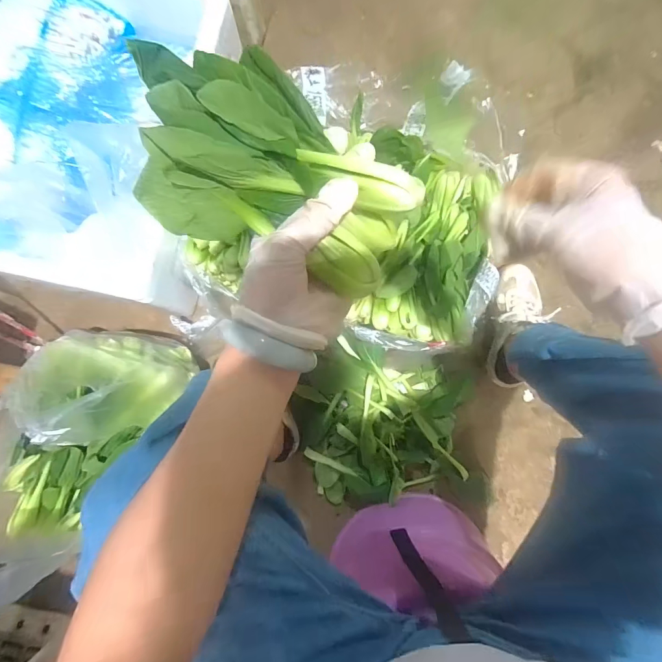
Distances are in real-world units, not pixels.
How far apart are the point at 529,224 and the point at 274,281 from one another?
178 millimetres

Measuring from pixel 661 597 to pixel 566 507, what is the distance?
9.0 centimetres

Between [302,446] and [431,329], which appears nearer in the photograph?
[431,329]

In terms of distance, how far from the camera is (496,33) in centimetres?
80.2

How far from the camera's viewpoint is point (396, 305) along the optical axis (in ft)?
2.02

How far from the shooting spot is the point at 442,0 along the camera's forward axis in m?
0.88

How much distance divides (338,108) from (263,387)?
546mm

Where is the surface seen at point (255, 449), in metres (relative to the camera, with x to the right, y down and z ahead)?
(-0.047, 0.074, 0.229)

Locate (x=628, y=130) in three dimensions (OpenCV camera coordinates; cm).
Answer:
(63.9, -43.1, 79.2)

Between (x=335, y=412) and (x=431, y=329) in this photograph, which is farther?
(x=335, y=412)

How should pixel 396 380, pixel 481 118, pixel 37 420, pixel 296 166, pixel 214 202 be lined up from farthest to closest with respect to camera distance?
pixel 396 380
pixel 481 118
pixel 37 420
pixel 214 202
pixel 296 166

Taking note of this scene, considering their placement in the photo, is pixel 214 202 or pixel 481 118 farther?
pixel 481 118

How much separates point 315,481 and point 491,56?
96.3cm

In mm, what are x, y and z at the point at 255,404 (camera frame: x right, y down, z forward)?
(-46, 45, 226)

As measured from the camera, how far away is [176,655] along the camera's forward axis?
0.20m

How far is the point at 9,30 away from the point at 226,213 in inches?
27.56

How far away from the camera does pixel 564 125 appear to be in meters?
0.78

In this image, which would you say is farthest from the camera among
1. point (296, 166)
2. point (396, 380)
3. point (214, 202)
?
point (396, 380)

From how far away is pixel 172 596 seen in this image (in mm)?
195

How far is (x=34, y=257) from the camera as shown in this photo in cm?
56.2

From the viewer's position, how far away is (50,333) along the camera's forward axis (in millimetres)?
778

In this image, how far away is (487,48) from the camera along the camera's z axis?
800mm
